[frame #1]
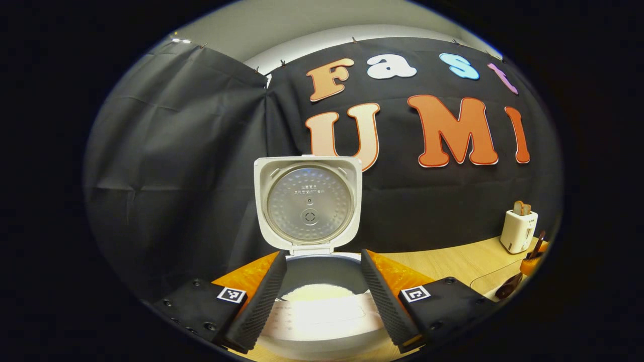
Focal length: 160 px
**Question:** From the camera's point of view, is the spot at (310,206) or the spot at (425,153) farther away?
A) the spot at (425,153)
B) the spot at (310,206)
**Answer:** A)

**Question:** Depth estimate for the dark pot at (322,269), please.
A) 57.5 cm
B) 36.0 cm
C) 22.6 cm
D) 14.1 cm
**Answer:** B)

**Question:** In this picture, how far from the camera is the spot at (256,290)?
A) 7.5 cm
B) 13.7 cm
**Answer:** A)

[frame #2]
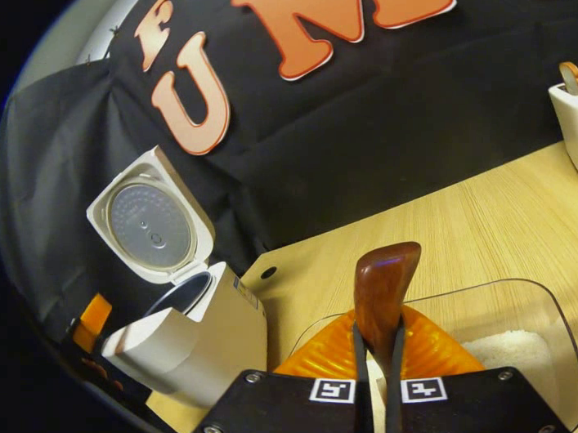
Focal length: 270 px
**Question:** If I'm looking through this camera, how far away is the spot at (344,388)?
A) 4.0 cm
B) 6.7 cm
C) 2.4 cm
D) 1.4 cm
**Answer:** B)

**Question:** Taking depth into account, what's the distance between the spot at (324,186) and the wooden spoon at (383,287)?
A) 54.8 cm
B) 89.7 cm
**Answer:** A)

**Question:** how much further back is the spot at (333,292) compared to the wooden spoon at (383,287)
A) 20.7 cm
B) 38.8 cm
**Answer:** B)

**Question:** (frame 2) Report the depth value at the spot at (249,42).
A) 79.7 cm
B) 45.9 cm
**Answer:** B)

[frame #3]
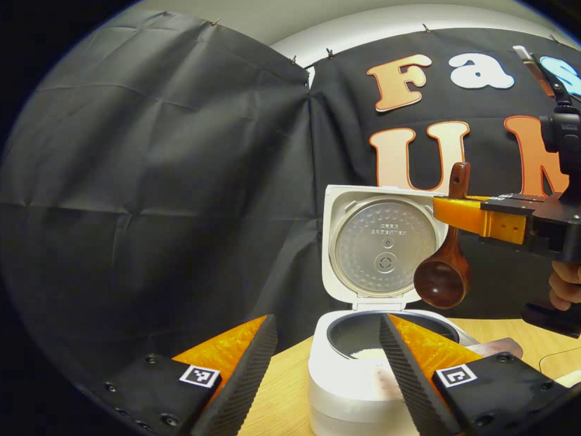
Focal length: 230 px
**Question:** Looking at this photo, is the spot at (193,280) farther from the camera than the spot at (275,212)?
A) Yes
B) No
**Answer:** B)

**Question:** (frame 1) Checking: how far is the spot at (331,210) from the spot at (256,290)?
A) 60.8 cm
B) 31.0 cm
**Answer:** B)

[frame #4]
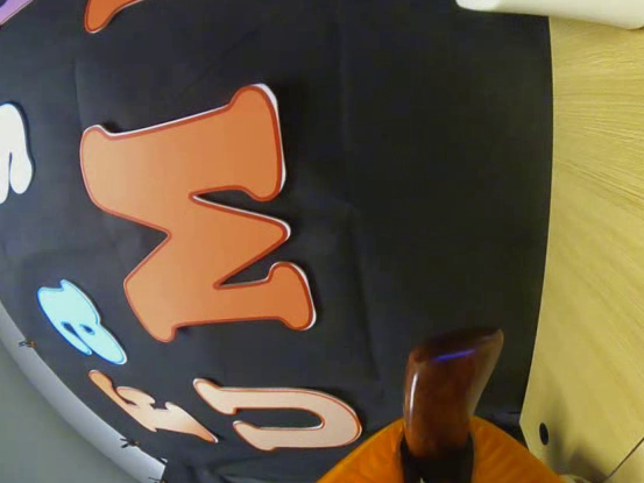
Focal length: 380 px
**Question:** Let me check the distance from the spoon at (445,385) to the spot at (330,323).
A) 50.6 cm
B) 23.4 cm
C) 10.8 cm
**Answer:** A)

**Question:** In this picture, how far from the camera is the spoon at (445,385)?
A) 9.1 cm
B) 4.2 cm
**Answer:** A)

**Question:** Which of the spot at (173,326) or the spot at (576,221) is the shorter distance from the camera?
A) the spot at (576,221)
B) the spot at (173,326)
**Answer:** A)

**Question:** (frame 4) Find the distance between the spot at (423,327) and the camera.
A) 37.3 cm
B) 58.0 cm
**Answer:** B)

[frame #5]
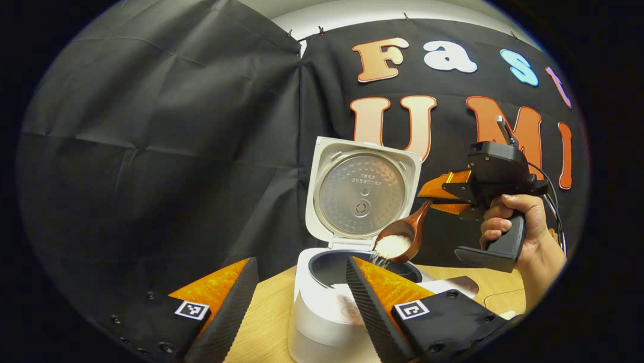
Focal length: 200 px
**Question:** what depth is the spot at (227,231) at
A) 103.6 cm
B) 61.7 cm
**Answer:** B)

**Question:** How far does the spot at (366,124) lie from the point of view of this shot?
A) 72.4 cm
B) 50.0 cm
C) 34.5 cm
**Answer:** A)

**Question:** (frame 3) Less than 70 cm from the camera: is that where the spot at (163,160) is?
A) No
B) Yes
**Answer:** B)

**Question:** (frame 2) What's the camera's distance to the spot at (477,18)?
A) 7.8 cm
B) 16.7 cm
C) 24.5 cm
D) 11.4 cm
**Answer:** C)

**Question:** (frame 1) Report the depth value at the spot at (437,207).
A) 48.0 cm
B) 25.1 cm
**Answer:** A)

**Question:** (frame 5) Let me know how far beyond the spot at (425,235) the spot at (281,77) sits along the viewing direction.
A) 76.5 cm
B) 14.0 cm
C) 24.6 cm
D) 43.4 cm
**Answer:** C)

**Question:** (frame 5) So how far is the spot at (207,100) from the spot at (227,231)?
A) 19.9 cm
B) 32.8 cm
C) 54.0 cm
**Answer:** C)

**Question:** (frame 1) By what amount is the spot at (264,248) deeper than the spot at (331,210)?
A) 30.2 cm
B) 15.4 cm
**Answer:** A)

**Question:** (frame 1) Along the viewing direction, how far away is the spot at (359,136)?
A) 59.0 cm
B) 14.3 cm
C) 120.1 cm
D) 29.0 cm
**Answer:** A)

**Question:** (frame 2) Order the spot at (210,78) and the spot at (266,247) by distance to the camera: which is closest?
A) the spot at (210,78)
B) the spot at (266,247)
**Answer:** A)

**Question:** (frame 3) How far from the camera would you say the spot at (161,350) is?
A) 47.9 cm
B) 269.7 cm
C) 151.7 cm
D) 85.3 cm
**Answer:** A)

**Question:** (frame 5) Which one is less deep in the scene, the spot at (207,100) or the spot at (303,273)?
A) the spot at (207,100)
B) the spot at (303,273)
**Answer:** B)

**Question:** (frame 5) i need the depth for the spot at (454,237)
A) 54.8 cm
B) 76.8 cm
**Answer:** A)

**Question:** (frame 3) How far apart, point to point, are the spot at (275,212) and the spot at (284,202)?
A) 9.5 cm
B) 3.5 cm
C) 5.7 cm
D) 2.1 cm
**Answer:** C)

